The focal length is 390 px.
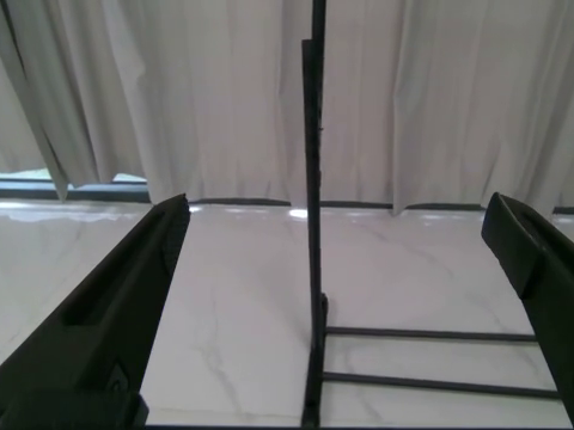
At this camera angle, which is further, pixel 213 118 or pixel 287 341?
pixel 213 118

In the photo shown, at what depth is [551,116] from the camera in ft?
4.191

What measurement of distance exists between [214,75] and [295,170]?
1.471 ft

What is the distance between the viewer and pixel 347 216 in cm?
151.8

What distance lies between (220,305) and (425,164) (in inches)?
36.65

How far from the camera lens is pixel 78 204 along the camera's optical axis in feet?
5.319

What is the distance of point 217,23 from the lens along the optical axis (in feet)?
4.226

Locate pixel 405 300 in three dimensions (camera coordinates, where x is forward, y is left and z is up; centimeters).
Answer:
(112.8, -35.5, -25.4)

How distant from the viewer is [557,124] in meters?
1.269

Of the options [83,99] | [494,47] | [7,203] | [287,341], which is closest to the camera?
[287,341]

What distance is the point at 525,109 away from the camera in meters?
1.311

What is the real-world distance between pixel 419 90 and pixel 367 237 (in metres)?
0.553

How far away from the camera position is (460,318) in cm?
106.0

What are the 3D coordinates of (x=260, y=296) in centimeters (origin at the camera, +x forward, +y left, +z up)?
(116.0, 7.7, -24.5)

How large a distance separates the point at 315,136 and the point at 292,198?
962mm

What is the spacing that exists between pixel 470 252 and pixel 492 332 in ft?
1.180

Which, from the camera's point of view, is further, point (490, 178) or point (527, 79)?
point (490, 178)

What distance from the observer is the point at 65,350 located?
0.125 meters

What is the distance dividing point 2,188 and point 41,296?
75.7cm

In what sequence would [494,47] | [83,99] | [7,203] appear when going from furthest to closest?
[7,203]
[83,99]
[494,47]

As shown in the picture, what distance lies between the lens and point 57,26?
1.338 metres

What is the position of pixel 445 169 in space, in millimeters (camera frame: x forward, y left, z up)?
(1486, -624, 180)

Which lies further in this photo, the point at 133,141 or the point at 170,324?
the point at 133,141
